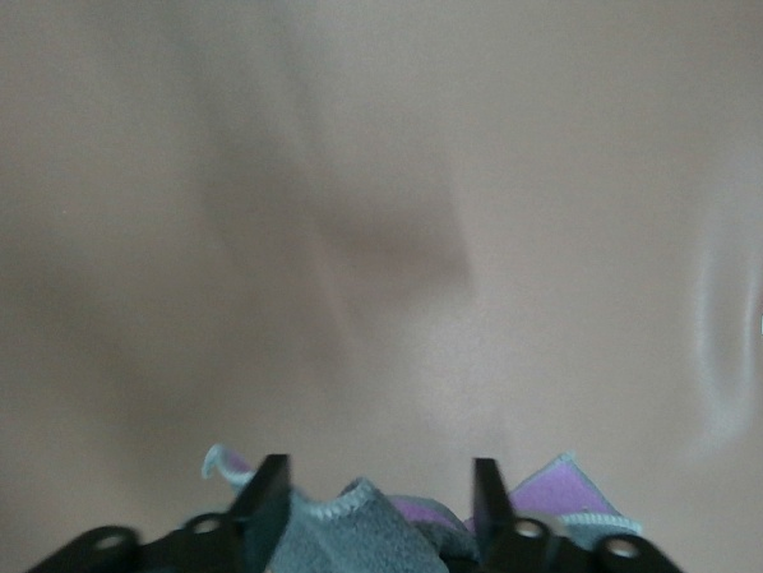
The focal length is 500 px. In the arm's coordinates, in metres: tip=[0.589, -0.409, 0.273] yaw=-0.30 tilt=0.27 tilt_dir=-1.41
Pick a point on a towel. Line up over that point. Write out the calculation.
Towel: pixel (370, 554)
Where the gripper would land: (381, 498)
Offset right in the image ≈ -0.005 m
Offset up in the image ≈ -0.006 m
Image right, in the arm's axes = (cos(yaw), sin(yaw)) = (cos(-0.30), sin(-0.30)) = (0.955, -0.296)
Image up, in the arm's axes = (-sin(yaw), cos(yaw)) = (0.296, 0.955)
Move = offset right · image right + offset up · image up = -0.005 · (0.955, -0.296) + (-0.006) · (0.296, 0.955) = (-0.007, -0.004) m
Target = tip + move = (0.589, -0.409) + (-0.007, -0.004) = (0.582, -0.413) m
Length of the move = √((-0.007)² + (-0.004)²) = 0.008 m
Lined up before moving (within 0.02 m)? 0.008 < 0.02, so yes
